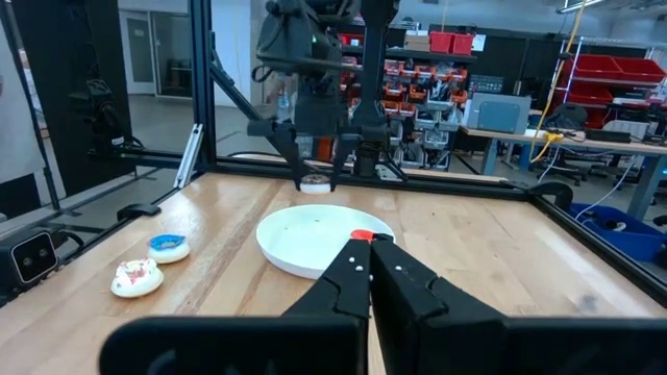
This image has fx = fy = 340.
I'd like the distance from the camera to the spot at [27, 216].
2.075 m
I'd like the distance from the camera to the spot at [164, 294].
0.359 m
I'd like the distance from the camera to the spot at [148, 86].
4.387 m
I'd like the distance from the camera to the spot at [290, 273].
0.411 m
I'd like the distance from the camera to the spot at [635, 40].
3.596 m
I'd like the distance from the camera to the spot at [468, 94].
2.192 m
